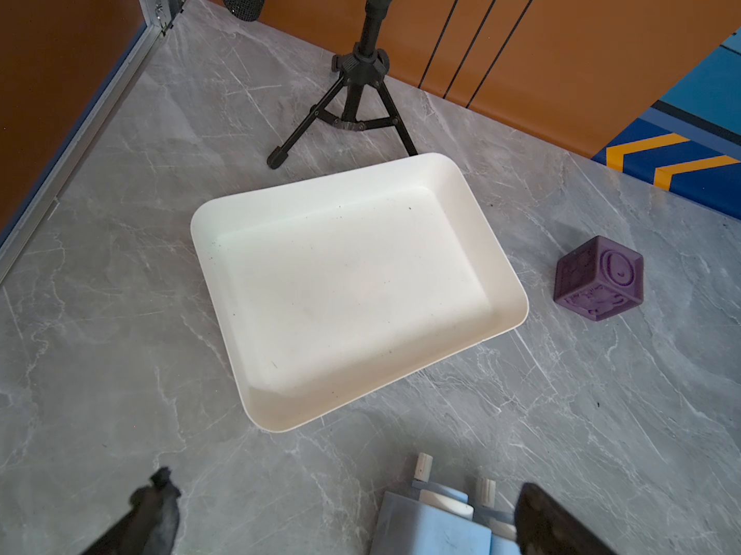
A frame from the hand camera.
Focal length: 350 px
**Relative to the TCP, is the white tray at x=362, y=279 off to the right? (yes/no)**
Yes

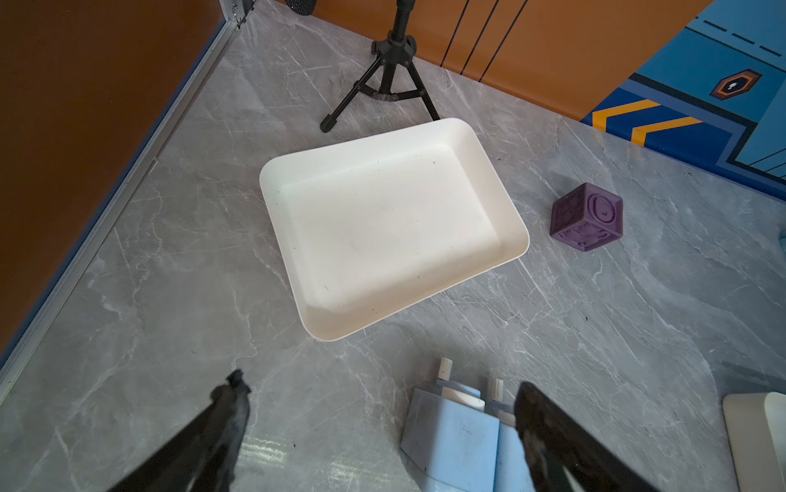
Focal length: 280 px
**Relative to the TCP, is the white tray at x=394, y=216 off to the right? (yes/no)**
Yes

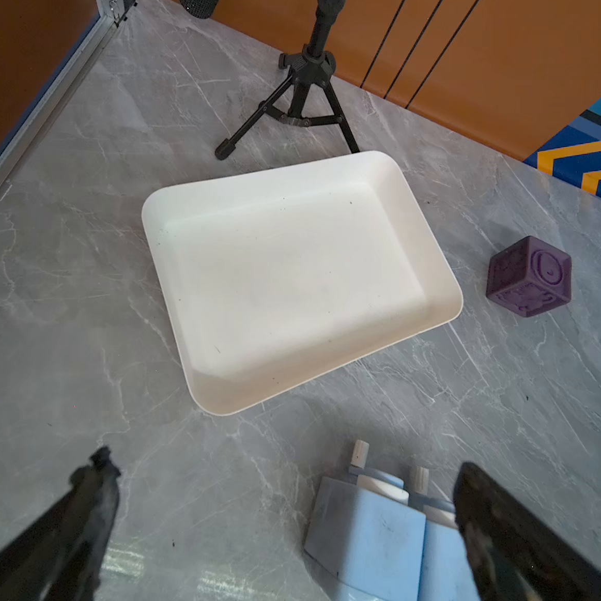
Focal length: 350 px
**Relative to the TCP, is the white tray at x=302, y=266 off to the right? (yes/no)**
Yes

